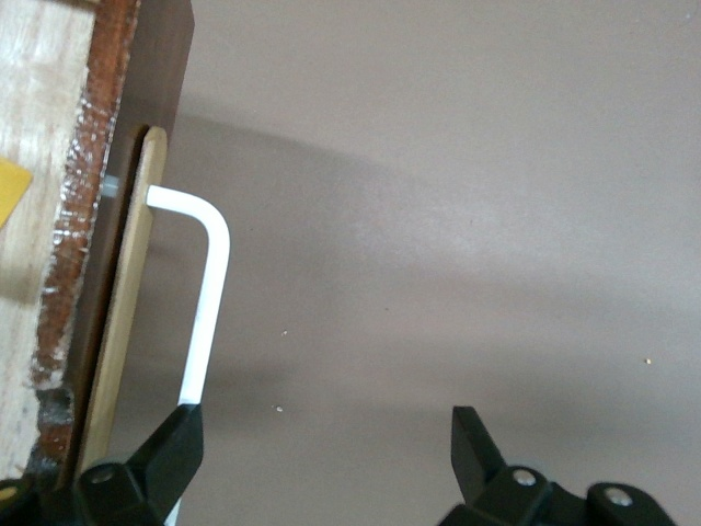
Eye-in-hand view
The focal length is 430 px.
[request] What depth would a depth sensor at the camera report for the handle at (207, 296)?
a: 13.9 centimetres b: 4.6 centimetres c: 8.0 centimetres d: 24.2 centimetres
[reply] a
[request] Say the depth of the spot at pixel (215, 167).
a: 42.7 centimetres b: 29.1 centimetres c: 62.6 centimetres
[reply] b
[request] what depth is the spot at pixel (570, 481) at
a: 35.2 centimetres b: 23.9 centimetres
[reply] a
[request] distance from camera to the spot at pixel (309, 468)?
a: 19.3 centimetres b: 30.8 centimetres
[reply] b
[request] how far is the spot at pixel (484, 447) from the handle at (207, 296) in real life
a: 9.7 centimetres b: 19.6 centimetres
[reply] a
